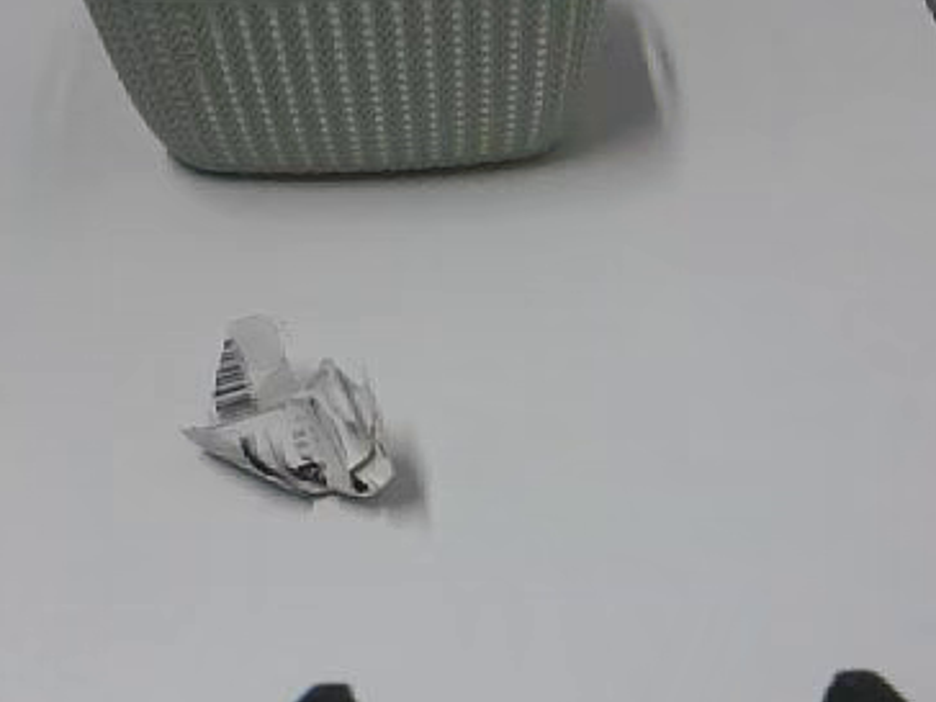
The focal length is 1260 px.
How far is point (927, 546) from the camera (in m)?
0.42
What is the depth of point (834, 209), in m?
0.53
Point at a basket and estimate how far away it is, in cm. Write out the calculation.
Location: (266, 60)
Opposite edges: (114, 60), (587, 60)
Apparent size = 587 − 114 = 473 px
Physical size ≈ 18.1 cm
Distance from the camera = focal length × physical size / apparent size = 1260 × 18.1 / 473 = 48.2 cm
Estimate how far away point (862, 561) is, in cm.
41.9
